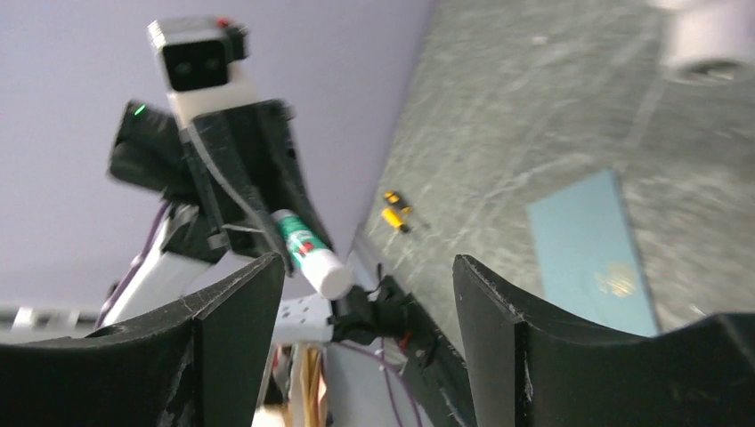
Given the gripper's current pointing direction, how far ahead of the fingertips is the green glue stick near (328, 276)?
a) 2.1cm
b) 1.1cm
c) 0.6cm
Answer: a) 2.1cm
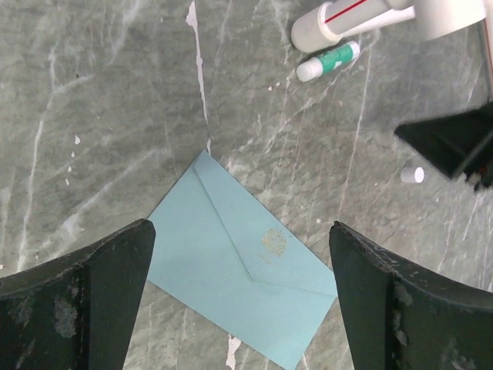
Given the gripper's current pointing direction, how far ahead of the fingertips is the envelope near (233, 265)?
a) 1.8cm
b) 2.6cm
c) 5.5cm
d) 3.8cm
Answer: c) 5.5cm
